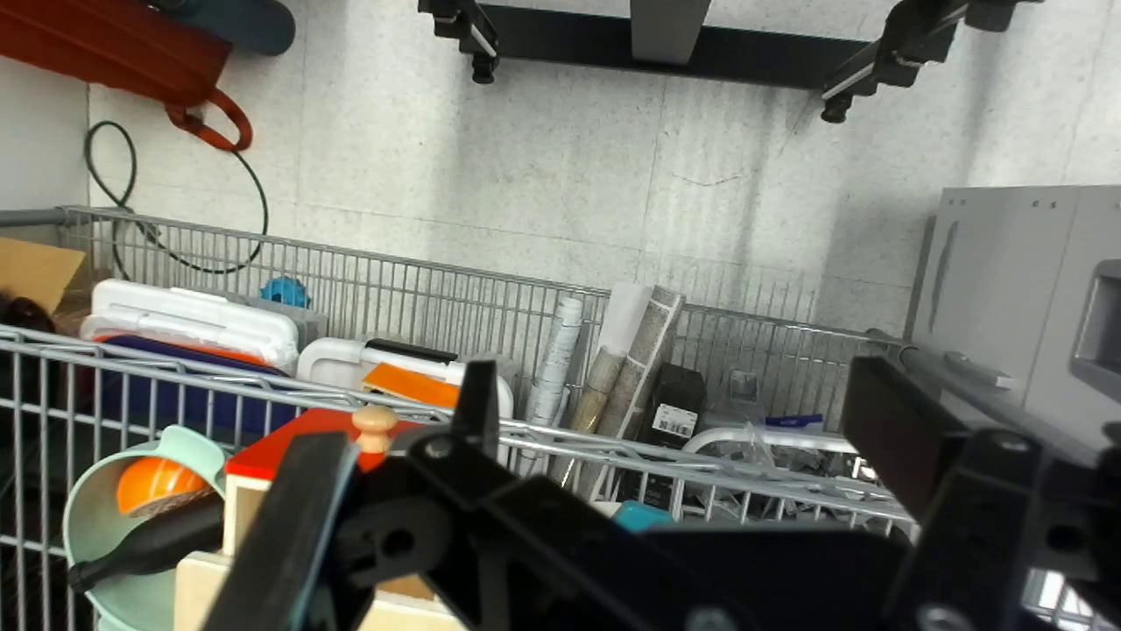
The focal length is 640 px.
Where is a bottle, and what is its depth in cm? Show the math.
Location: (180, 531)
Opposite edges: (138, 525), (159, 571)
Span in pixels = √((159 − 138)² + (571 − 525)²) = 51 px
Real span ≈ 3.0 cm
Distance from the camera = focal length × real span ÷ span in pixels = 640 × 3.0 ÷ 51 = 37.6 cm
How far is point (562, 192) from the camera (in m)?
1.07
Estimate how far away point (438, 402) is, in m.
0.79
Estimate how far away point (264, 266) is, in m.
1.13
